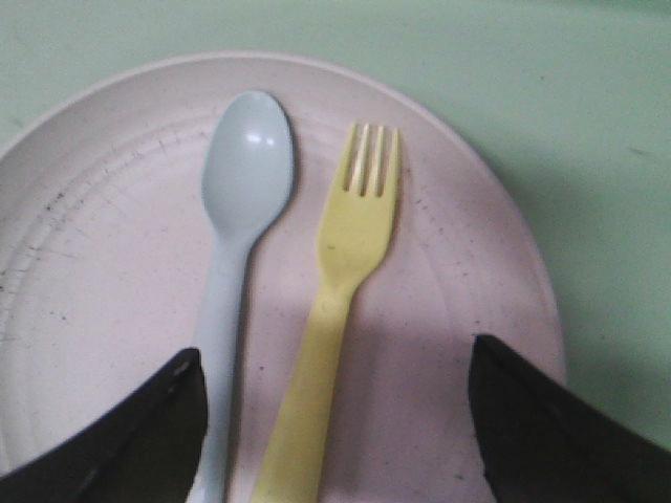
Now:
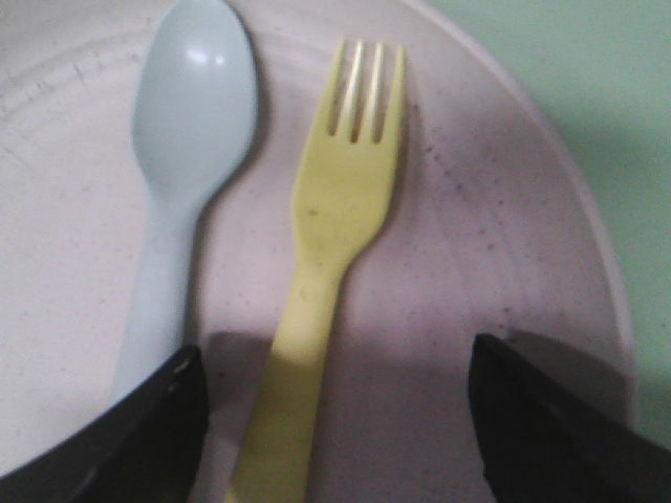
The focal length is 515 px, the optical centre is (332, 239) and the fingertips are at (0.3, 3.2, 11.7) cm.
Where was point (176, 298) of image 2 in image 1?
[232, 310]
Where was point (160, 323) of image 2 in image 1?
[220, 328]
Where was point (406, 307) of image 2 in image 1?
[401, 319]
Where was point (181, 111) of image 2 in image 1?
[238, 174]
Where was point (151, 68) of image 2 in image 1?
[216, 144]
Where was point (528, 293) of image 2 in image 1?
[493, 309]
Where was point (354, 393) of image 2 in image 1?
[360, 384]
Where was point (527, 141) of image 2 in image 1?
[488, 197]
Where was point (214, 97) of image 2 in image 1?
[262, 164]
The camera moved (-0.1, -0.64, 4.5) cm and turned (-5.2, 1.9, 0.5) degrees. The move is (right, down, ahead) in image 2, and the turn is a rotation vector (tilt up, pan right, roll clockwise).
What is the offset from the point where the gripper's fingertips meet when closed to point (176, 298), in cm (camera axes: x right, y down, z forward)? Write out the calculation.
In image 1: (232, 310)
Lens distortion: small
With the camera's turn undone = (232, 310) rotated by (5.2, -1.9, -0.5) degrees = (215, 264)
Parallax in x = 215 − 176 = 39 px
Pixels from centre = 215 − 332 = -117 px
Depth = (focal length × move right − pixels from centre × move ahead) / parallax = (515 × (-0.1) − (-117) × 4.5) / 39 = (-51.5 − (-526.5)) / 39 = 475 / 39 = 12.2 cm
Right of the camera = (x − centre x) × depth / focal length = (176 − 332) × 12.2 / 515 = -3.7 cm
Down from the camera = (y − centre y) × depth / focal length = (298 − 239) × 12.2 / 515 = 1.4 cm
Offset = (right, down, depth) − fingertips = (-3.7, 1.4, 12.2) − (0.3, 3.2, 11.7) = (-4.0, -1.8, 0.5) cm
Between the fingers? maybe
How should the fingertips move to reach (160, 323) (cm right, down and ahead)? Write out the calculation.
In image 1: (220, 328)
Lens distortion: small
With the camera's turn undone = (220, 328) rotated by (5.2, -1.9, -0.5) degrees = (204, 282)
Parallax in x = 204 − 160 = 44 px
Pixels from centre = 204 − 332 = -128 px
Depth = (focal length × move right − pixels from centre × move ahead) / parallax = (515 × (-0.1) − (-128) × 4.5) / 44 = (-51.5 − (-576)) / 44 = 524.5 / 44 = 11.9 cm
Right of the camera = (x − centre x) × depth / focal length = (160 − 332) × 11.9 / 515 = -4.0 cm
Down from the camera = (y − centre y) × depth / focal length = (323 − 239) × 11.9 / 515 = 1.9 cm
Offset = (right, down, depth) − fingertips = (-4.0, 1.9, 11.9) − (0.3, 3.2, 11.7) = (-4.3, -1.3, 0.2) cm
Between the fingers? maybe
